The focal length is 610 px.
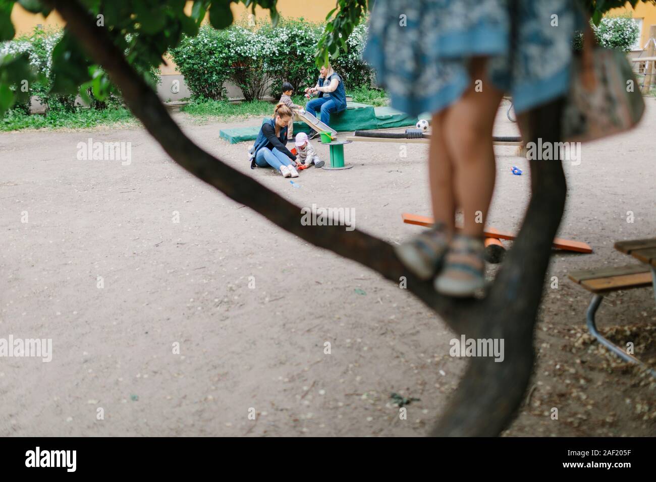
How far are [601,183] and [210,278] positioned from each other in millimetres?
5210

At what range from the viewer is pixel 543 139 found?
5.11ft

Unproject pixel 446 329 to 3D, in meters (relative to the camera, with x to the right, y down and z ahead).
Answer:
(0.80, 0.60, 4.10)

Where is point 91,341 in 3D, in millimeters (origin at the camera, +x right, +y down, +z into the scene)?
(-1641, 699, 4227)

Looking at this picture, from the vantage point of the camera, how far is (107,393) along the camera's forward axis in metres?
3.64

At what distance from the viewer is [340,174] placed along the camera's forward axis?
8828 millimetres

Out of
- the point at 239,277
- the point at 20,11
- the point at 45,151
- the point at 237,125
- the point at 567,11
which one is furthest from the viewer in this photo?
the point at 237,125

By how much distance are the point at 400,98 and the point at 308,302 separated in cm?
306

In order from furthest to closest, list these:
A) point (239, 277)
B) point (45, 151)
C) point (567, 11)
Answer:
point (45, 151)
point (239, 277)
point (567, 11)

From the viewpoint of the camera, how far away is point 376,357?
3.85 m

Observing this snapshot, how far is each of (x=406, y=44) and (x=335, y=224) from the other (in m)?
0.53

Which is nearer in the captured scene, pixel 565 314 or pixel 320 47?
pixel 565 314

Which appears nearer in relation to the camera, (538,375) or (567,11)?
(567,11)

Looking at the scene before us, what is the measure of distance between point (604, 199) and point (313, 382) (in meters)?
4.80

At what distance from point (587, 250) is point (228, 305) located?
3.09 metres

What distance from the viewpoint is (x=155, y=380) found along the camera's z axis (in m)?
3.74

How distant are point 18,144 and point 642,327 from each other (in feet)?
38.8

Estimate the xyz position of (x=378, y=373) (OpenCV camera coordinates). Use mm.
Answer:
(303, 803, 3676)

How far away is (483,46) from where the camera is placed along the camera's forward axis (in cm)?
140

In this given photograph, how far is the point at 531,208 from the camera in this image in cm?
153

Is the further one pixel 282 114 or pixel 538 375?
pixel 282 114

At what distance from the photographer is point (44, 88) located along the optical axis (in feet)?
49.5
